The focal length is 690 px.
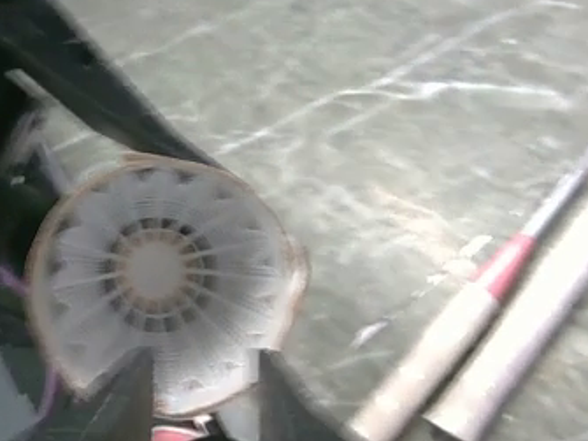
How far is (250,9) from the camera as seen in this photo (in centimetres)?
60.7

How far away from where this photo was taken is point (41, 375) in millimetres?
520

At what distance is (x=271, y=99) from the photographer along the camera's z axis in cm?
55.8

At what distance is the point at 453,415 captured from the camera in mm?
388

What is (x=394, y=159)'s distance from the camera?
0.498 m

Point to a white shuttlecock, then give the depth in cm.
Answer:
[162,269], 18.1 cm

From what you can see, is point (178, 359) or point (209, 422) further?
point (209, 422)

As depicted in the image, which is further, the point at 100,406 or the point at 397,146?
the point at 397,146

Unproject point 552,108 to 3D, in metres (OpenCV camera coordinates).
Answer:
(0.167, -0.072, 0.474)

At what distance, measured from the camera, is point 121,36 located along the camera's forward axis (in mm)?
652

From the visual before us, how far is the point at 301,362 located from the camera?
45.7 cm

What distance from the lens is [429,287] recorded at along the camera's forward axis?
1.478 ft

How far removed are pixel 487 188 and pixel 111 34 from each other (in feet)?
1.275

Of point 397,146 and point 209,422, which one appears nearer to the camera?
point 209,422

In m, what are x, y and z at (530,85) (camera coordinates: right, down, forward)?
(0.157, -0.089, 0.486)

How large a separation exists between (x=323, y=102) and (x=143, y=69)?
0.606 feet

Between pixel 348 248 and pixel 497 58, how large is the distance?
0.169 m

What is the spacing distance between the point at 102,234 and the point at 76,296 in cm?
1.7
